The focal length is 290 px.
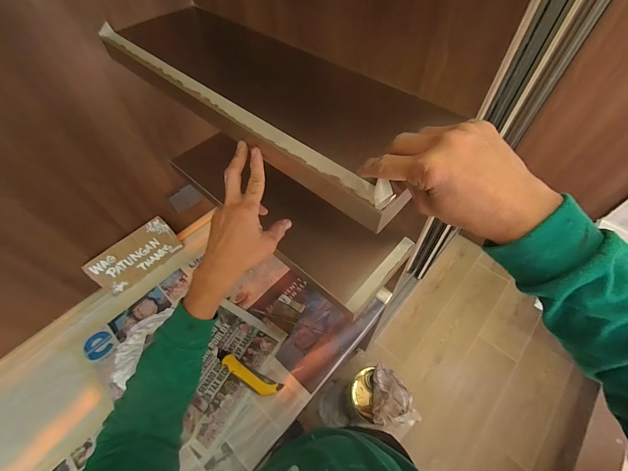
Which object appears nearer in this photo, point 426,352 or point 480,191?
point 480,191

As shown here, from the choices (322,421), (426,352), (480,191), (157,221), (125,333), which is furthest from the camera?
(426,352)

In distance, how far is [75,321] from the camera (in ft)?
2.460

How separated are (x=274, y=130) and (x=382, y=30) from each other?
19.6 centimetres

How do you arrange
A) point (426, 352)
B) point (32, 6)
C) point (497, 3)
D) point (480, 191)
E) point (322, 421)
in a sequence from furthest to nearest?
1. point (426, 352)
2. point (322, 421)
3. point (32, 6)
4. point (497, 3)
5. point (480, 191)

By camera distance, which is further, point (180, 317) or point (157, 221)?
point (157, 221)

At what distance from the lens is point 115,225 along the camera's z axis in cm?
75.0

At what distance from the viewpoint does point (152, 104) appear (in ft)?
2.174

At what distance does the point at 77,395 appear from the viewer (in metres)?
0.663

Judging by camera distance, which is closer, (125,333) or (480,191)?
(480,191)

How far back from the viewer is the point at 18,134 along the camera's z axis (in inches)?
21.32

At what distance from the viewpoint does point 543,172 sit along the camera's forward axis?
1208mm

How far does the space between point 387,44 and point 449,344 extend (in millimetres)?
1455

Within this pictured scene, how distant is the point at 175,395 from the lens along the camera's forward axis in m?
0.348

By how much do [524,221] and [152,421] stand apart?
415 mm

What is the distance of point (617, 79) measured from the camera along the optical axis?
3.070 ft

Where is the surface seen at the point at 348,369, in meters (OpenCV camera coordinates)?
(0.133, 0.513, 1.124)

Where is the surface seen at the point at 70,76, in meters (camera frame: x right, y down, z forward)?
(-0.446, -0.291, 0.541)

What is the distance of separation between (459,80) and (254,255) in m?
0.325

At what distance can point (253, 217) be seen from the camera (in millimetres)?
358

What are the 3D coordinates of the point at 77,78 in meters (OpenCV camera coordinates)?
(-0.439, -0.292, 0.551)

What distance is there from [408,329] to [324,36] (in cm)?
139.4

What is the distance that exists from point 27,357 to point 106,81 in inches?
25.88
